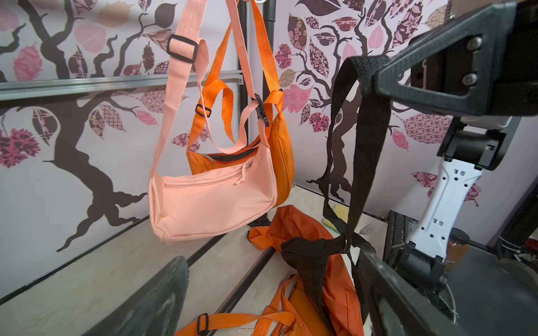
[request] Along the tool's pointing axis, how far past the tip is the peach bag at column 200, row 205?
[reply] Roughly 22.6 cm ahead of the tips.
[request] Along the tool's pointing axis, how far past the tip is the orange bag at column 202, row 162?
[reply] Roughly 32.6 cm ahead of the tips.
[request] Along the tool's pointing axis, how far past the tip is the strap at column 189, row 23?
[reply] Roughly 27.4 cm ahead of the tips.
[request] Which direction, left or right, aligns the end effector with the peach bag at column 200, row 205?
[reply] Easy: left.
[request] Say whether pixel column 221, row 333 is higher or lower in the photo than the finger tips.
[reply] Pixel column 221, row 333 is lower in the photo.
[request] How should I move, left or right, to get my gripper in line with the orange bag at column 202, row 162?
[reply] Confirmed: left.
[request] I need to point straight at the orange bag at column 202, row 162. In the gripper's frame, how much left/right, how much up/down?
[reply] Move 15.8 cm left and 11.2 cm down.
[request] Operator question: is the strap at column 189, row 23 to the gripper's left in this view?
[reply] Yes.
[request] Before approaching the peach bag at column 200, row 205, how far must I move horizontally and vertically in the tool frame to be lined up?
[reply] Move the gripper 13.5 cm left and 14.9 cm down.
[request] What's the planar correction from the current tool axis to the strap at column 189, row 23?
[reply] Aligning the claw with the strap at column 189, row 23 in the end effector's frame takes 12.1 cm left and 13.3 cm up.
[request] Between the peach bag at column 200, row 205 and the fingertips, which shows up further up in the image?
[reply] The peach bag at column 200, row 205 is further up in the image.
